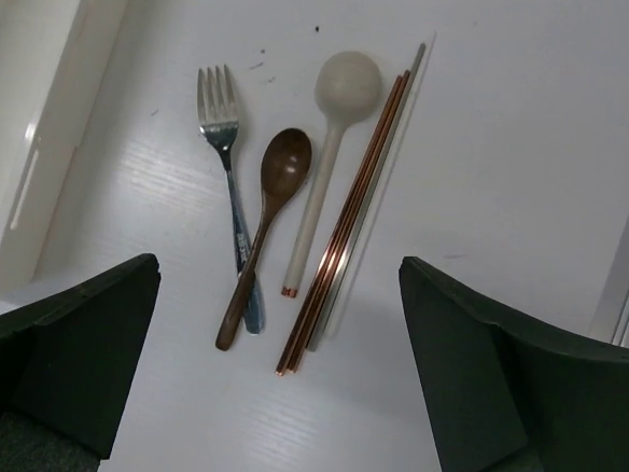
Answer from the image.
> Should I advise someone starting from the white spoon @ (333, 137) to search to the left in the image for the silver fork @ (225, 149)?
yes
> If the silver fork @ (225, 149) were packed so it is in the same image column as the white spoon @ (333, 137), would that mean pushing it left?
no
